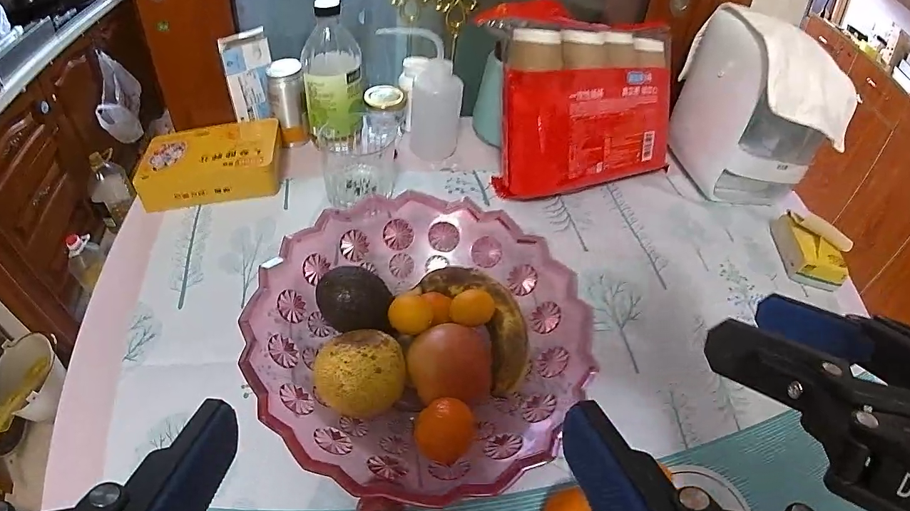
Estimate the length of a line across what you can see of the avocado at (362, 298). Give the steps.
Actual span ≈ 6.1 cm
Endpoints: (316, 298), (391, 298)
Span in pixels = 391 - 316 = 75 px
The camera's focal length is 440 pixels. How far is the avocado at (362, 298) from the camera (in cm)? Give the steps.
Distance = focal length · actual span / span in pixels = 440 · 6.1 / 75 = 35.8 cm
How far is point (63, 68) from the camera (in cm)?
104.1
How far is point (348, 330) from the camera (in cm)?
35.0
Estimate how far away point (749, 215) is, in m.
0.527
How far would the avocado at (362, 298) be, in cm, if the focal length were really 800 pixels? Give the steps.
Distance = focal length · actual span / span in pixels = 800 · 6.1 / 75 = 65.1 cm
